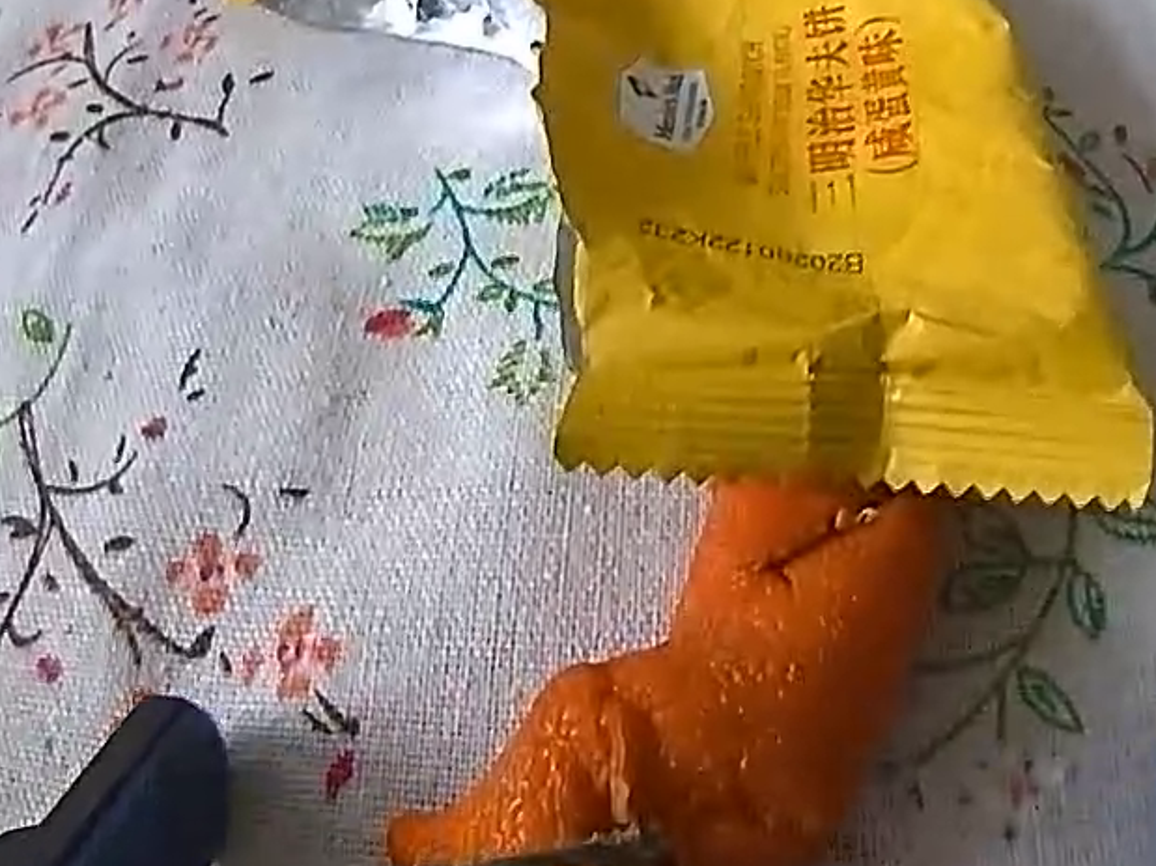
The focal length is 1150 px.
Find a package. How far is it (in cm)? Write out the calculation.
Position in the image: (831, 232)
Edges: (555, 169), (1061, 169)
Span in the image = 1061 - 555 = 506 px
True span ≈ 5.6 cm
Distance = focal length · true span / span in the image = 1150 · 5.6 / 506 = 12.7 cm
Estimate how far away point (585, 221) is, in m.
0.12
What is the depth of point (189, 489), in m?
0.13
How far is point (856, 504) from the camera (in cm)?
10.8
